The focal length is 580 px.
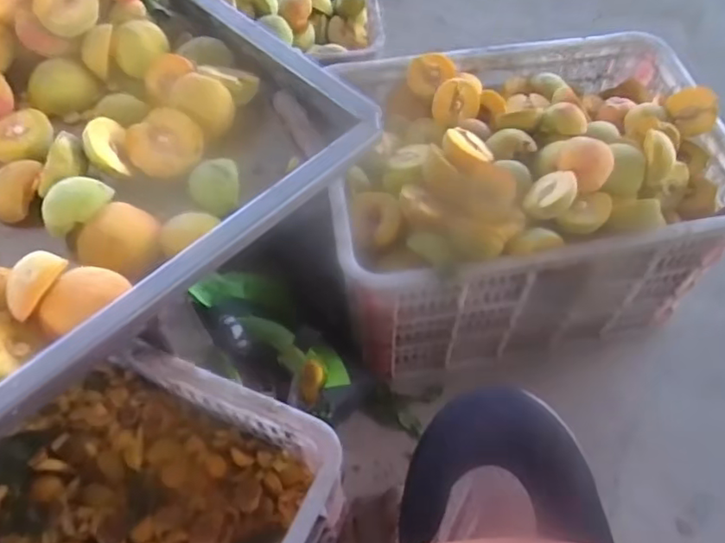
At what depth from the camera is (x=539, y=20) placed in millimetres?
1341

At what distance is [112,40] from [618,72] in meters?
0.720

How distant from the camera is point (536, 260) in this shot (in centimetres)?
65.7

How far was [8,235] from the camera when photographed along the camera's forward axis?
55.6cm

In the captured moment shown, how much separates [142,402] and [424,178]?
40.3 centimetres

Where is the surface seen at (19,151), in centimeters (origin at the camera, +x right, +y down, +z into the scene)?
(-31.6, -11.1, 56.2)

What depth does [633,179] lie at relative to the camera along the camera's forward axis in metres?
0.668

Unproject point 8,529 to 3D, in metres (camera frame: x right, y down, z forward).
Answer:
(-0.358, 0.263, 0.616)

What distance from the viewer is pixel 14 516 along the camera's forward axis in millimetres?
620

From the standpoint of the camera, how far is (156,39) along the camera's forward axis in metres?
0.621

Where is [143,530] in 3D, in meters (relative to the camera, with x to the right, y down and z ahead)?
(-0.223, 0.268, 0.614)

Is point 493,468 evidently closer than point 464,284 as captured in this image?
Yes

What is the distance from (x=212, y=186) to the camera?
0.517m

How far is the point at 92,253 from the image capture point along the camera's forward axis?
1.637 ft

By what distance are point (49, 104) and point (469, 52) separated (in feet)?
1.733

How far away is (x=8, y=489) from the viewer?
62.4 cm

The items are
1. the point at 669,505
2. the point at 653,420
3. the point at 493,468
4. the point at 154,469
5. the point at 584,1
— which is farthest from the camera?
the point at 584,1

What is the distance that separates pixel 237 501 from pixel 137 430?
0.132 metres

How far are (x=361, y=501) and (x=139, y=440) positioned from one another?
0.302 meters

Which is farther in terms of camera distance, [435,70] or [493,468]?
[435,70]

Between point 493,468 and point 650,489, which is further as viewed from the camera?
point 650,489

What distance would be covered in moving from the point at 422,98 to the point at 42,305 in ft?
1.731

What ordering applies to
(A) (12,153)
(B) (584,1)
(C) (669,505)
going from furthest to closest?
(B) (584,1) > (C) (669,505) > (A) (12,153)
